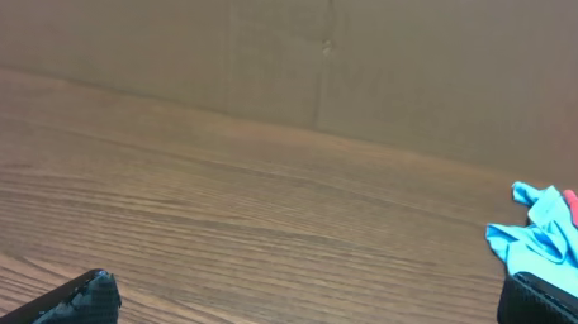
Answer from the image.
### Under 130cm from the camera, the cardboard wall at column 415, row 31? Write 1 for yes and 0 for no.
1

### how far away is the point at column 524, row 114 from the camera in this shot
55.6cm

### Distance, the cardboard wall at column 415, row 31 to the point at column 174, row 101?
39.7cm

